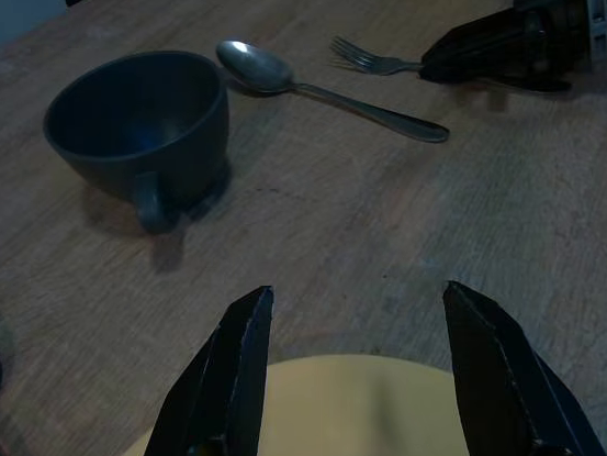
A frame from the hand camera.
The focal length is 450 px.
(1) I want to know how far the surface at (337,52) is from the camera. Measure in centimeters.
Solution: Approximately 36.4 cm
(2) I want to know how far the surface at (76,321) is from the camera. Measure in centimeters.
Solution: Approximately 22.5 cm
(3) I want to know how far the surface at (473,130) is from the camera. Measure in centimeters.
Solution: Approximately 28.5 cm
